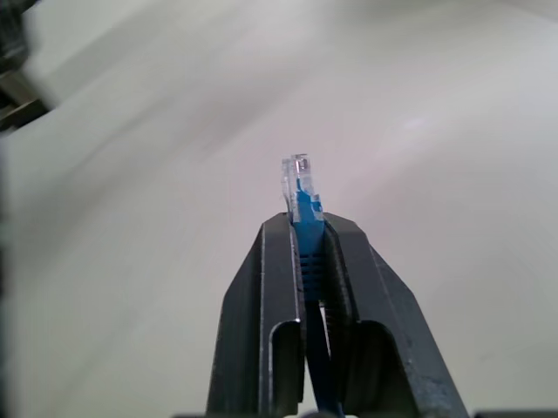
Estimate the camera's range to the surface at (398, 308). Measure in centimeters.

Approximately 6.3 cm

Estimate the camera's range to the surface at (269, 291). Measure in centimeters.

Approximately 6.4 cm

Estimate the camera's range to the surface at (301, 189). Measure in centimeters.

Approximately 9.1 cm

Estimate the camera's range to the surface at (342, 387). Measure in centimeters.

Approximately 6.7 cm

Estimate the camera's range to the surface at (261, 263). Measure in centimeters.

Approximately 7.1 cm

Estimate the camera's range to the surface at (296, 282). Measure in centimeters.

Approximately 6.6 cm

